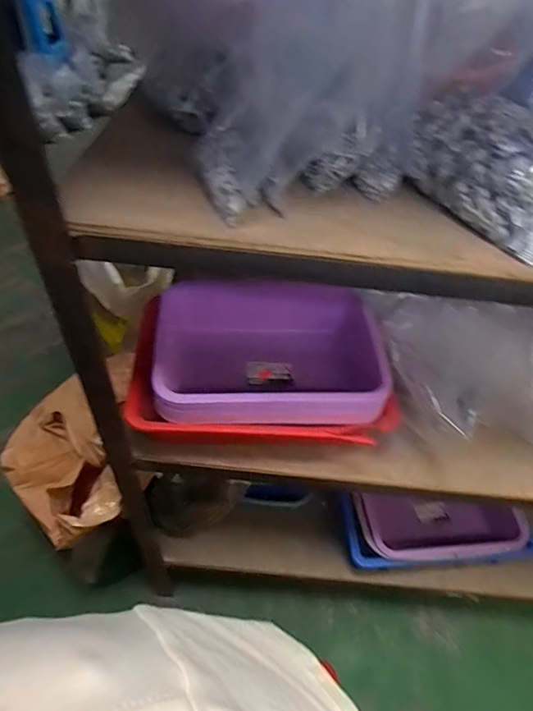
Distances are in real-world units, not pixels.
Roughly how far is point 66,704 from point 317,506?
99.8cm

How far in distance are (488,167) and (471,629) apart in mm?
1064

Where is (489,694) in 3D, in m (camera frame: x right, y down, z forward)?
(0.465, 0.706, 1.005)

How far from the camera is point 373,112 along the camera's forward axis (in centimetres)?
45.1

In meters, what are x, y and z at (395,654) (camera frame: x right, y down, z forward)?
(0.281, 0.649, 1.049)

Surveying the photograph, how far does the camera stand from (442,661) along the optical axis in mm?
1047

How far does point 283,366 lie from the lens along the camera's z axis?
28.69 inches

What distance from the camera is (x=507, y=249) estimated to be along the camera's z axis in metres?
0.428

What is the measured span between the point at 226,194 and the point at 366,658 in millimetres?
1033

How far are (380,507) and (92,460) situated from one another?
61.6 centimetres

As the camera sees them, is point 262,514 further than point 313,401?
Yes

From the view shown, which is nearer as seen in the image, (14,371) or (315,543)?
(315,543)

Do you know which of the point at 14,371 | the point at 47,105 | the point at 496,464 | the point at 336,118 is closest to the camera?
the point at 336,118

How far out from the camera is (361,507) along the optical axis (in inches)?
37.05

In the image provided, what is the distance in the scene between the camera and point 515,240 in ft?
1.387

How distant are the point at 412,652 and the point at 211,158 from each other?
1.095 meters

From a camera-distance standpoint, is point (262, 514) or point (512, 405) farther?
point (262, 514)

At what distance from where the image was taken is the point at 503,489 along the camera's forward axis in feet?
2.259

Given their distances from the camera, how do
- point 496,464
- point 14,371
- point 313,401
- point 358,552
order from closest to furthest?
point 313,401 < point 496,464 < point 358,552 < point 14,371

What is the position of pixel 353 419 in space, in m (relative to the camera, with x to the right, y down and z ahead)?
(0.114, 0.085, 0.634)

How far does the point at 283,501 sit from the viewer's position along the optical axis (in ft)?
3.279

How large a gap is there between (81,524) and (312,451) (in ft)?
1.325

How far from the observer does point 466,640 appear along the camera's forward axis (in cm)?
107.8
